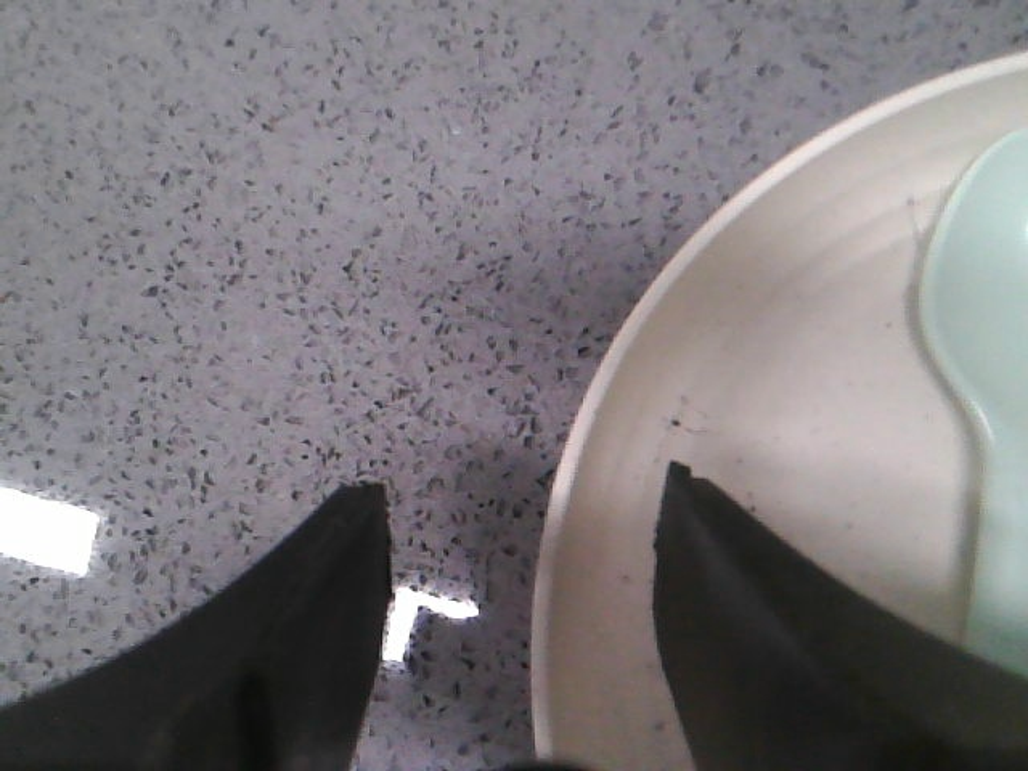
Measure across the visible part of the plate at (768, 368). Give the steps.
True size ≈ 7.0 cm
Edges: (591, 385), (969, 432)
Apparent size = √((969 − 591)² + (432 − 385)²) = 381 px
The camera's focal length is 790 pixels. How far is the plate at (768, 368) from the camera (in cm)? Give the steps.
Depth = focal length × true size / apparent size = 790 × 7.0 / 381 = 14.5 cm
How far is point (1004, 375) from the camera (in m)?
0.15
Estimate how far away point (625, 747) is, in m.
0.14
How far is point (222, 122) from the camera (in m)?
0.19
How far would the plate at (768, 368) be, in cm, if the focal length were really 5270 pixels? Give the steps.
Depth = focal length × true size / apparent size = 5270 × 7.0 / 381 = 96.8 cm
